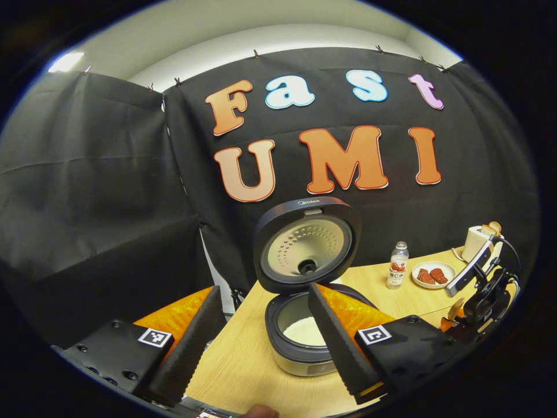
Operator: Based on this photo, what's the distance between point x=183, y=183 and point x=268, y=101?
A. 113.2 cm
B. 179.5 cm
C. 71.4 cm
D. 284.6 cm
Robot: C. 71.4 cm
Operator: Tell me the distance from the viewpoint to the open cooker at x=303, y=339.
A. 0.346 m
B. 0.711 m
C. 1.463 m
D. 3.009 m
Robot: A. 0.346 m
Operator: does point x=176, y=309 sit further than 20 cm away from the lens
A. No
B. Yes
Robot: A. No
